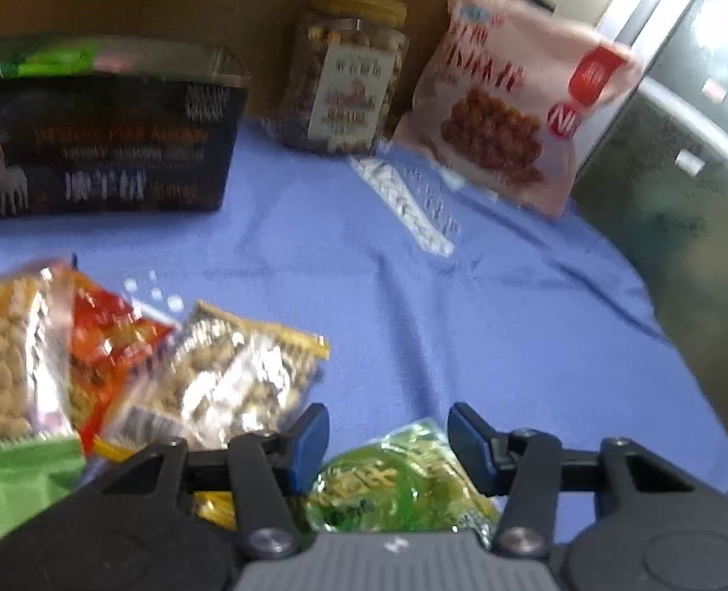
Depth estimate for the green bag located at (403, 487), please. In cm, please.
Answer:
Approximately 13.9 cm.
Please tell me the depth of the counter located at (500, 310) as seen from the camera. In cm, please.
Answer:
Its depth is about 28.6 cm.
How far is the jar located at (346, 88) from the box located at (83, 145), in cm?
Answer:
It's about 23.7 cm.
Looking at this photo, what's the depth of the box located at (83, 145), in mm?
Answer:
182 mm.
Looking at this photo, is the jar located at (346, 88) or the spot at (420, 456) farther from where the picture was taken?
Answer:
Probably the jar located at (346, 88).
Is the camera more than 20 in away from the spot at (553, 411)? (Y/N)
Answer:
N
